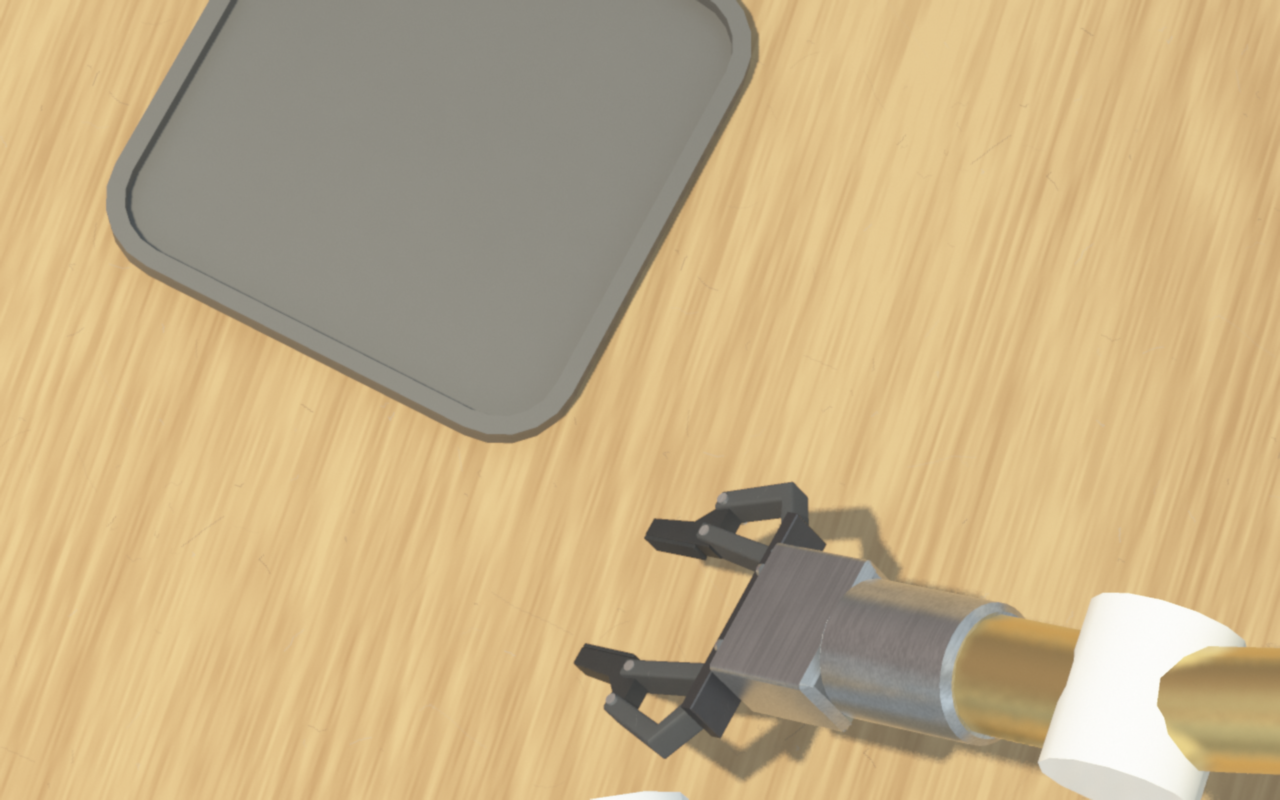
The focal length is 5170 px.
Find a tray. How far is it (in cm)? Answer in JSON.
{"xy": [429, 183], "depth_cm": 213.6}
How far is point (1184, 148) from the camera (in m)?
2.150
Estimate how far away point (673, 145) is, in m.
2.142
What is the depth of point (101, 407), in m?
2.110
